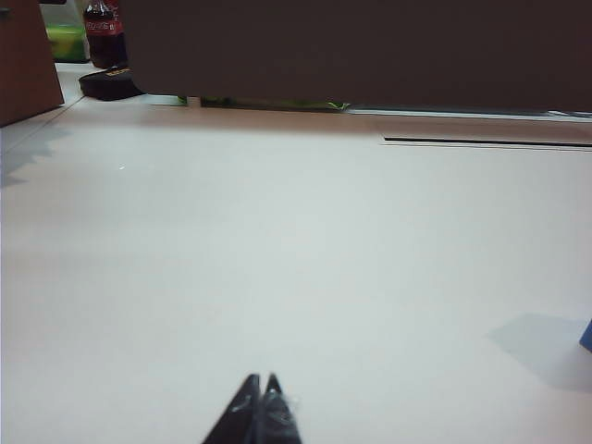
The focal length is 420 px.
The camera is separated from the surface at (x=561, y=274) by 38.6 centimeters.
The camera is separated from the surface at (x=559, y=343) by 31.2 centimeters.
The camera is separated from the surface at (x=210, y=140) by 61.0 centimeters.
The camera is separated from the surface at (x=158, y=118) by 67.6 centimeters.
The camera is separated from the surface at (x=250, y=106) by 75.0 centimeters.
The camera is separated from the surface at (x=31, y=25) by 60.3 centimeters.
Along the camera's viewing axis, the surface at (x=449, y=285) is 36.2 centimeters out.
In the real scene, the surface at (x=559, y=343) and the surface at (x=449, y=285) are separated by 8.9 centimeters, point to point.
